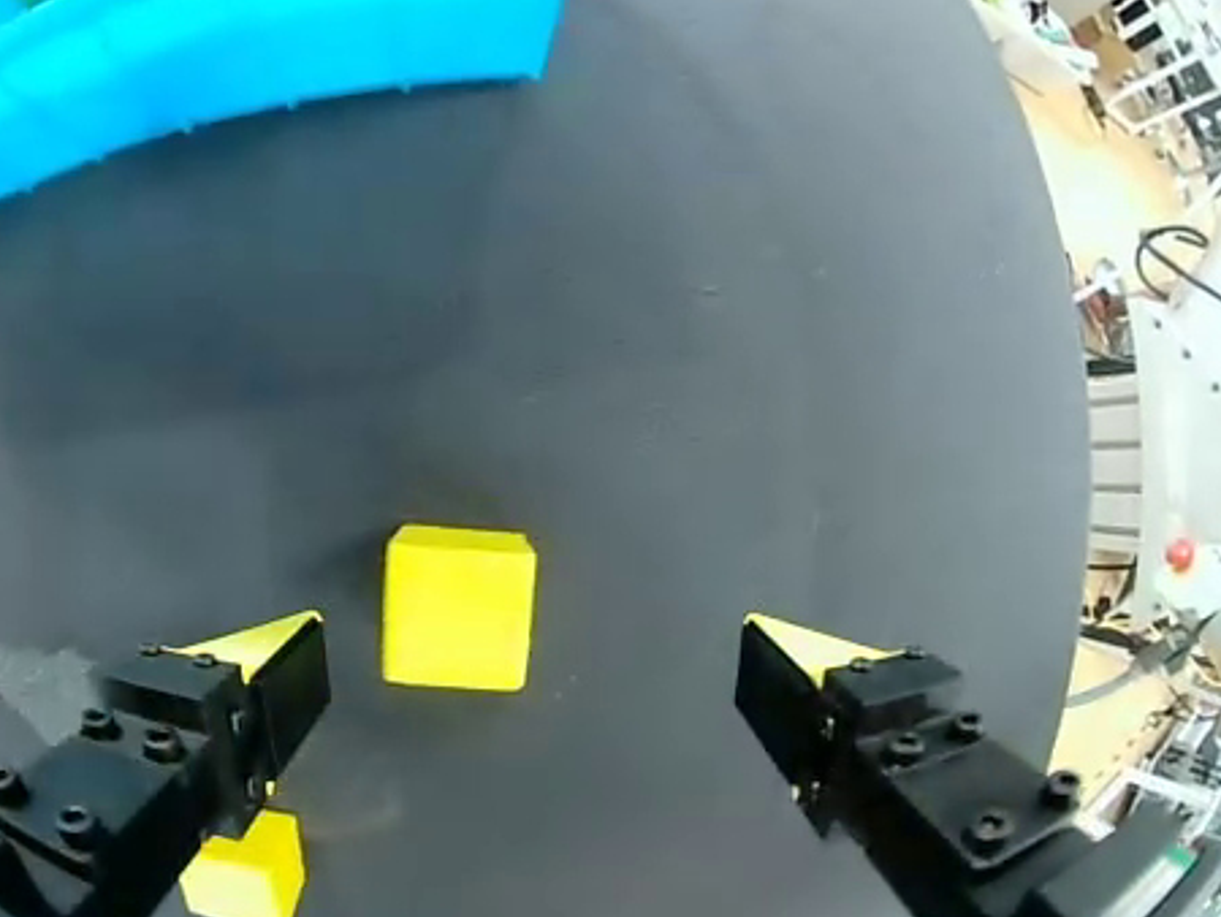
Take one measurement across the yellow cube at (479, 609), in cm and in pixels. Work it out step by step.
True size ≈ 3.0 cm
Endpoints: (384, 604), (533, 613)
Size in pixels = √((533 - 384)² + (613 - 604)²) = 149 px
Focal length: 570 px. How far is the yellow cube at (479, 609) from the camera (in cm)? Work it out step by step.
Depth = focal length × true size / size in pixels = 570 × 3.0 / 149 = 11.5 cm
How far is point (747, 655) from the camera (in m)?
0.102
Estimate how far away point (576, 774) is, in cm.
14.0
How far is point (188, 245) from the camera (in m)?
0.137
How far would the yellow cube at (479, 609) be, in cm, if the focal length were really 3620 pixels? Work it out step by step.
Depth = focal length × true size / size in pixels = 3620 × 3.0 / 149 = 72.9 cm
